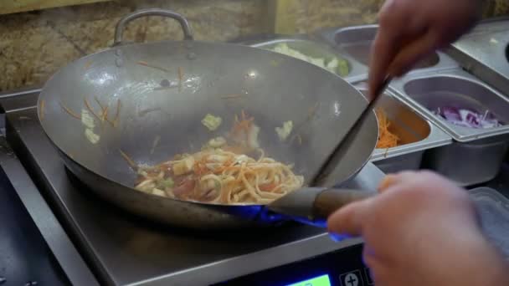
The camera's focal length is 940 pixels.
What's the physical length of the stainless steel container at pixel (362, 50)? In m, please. Looks like 0.200 m.
